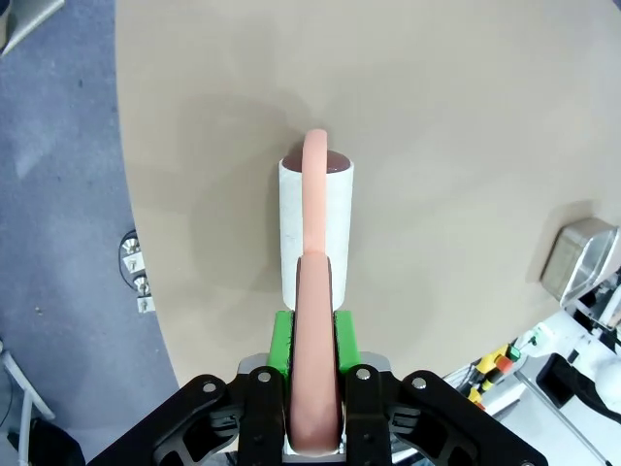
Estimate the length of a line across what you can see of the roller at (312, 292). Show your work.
Actual span ≈ 3.8 cm
Edge pixels: (283, 292), (343, 292)
Span in the image = 343 - 283 = 60 px
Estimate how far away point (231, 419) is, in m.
0.100
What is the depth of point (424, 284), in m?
0.348
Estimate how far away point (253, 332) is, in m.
0.289
